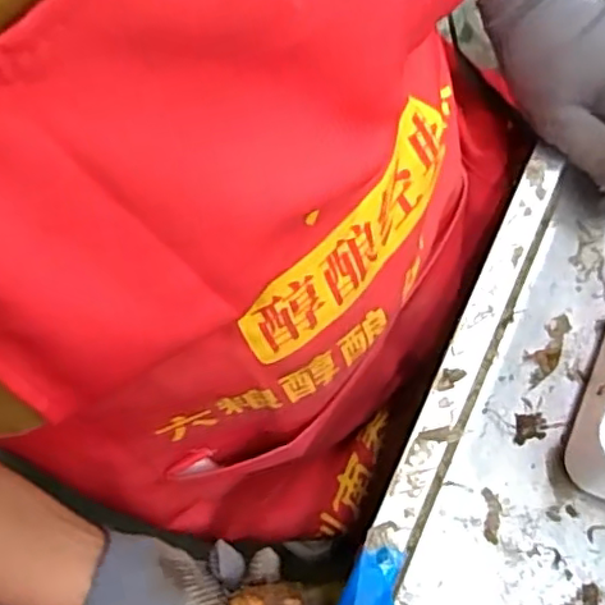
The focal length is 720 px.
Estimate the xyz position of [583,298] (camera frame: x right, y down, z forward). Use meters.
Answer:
(0.164, 0.000, 0.420)

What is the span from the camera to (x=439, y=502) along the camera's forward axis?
0.373 m

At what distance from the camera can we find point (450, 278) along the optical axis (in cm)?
46.1

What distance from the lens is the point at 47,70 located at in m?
0.161

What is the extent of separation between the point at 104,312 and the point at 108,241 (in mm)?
24

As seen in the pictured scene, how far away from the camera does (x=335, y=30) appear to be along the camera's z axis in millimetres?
196

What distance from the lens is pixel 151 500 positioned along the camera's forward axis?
1.358ft

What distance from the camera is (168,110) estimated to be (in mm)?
181

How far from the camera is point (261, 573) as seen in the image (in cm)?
38.6

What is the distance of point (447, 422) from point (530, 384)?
2.48 inches

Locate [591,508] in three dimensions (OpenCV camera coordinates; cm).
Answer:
(15.7, 11.2, 37.3)

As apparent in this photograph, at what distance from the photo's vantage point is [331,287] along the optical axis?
1.008 feet

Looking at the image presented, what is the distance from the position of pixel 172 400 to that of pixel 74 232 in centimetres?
15.0

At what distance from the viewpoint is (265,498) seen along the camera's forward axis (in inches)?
19.81

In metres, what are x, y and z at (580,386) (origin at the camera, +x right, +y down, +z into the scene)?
(0.156, 0.049, 0.397)
